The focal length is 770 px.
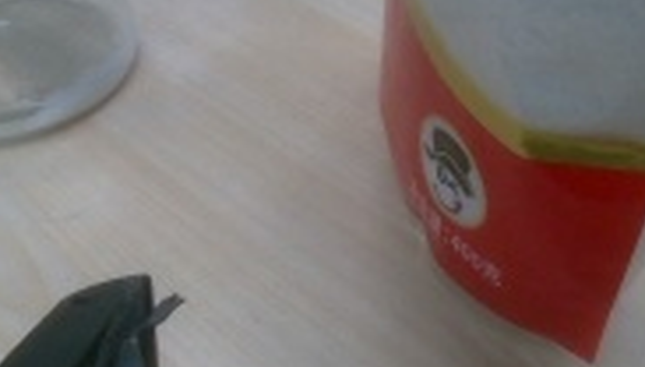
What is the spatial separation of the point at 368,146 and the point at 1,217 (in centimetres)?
9.5

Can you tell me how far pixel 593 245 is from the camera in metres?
0.128

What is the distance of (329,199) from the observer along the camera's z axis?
0.637 ft

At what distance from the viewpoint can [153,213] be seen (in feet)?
0.629

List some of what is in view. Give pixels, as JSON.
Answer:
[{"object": "glass", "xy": [5, 65]}]

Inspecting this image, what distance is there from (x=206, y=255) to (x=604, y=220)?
3.70 inches

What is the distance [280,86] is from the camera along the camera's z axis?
8.91 inches

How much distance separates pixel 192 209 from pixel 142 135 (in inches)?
1.27

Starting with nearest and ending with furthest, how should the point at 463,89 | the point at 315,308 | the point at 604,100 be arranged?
the point at 604,100, the point at 463,89, the point at 315,308

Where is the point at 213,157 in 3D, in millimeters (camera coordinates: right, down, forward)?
(-29, -7, 206)

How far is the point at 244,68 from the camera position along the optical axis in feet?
0.763

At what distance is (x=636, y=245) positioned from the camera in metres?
0.125

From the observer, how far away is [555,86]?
11.5 centimetres

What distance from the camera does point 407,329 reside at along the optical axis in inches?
6.55

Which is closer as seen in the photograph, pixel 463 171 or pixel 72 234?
pixel 463 171

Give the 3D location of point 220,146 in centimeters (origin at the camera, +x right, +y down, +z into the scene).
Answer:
(-2.7, -0.9, 20.9)

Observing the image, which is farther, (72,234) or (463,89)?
(72,234)

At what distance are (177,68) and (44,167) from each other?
0.051 meters
